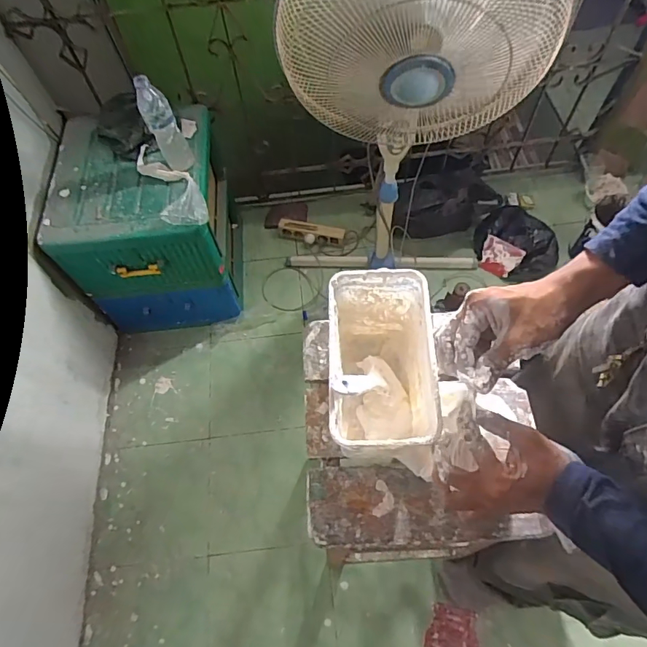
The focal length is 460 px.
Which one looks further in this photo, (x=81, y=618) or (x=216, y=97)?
(x=216, y=97)

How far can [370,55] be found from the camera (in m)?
0.656

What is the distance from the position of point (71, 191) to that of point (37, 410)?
52.5 cm

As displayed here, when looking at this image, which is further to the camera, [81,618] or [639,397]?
[81,618]

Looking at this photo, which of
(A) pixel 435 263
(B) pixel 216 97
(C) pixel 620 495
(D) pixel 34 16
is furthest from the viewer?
(A) pixel 435 263

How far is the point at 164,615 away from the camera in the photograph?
3.596 feet

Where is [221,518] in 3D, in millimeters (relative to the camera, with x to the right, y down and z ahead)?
(-264, 507, 1186)

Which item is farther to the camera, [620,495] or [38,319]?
[38,319]

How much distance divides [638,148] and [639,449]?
1598mm

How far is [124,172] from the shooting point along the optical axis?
1122 mm

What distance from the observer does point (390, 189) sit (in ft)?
3.934

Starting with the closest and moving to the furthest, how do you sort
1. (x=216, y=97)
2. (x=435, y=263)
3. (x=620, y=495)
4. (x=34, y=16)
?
(x=620, y=495) → (x=34, y=16) → (x=216, y=97) → (x=435, y=263)

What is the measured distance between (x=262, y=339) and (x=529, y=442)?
1.057m

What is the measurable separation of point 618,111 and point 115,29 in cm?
151.6

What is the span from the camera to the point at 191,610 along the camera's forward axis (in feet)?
3.619

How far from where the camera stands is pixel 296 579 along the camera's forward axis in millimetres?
1129

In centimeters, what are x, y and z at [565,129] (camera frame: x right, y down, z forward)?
(85.4, -68.4, 160.6)

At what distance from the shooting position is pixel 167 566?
3.741ft

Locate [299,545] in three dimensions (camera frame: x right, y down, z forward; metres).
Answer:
(-0.062, 0.565, 1.161)

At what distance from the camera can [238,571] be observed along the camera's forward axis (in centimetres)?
113.9

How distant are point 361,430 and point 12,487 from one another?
0.795 meters

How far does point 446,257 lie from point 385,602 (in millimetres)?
1020

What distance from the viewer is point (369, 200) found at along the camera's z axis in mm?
1620
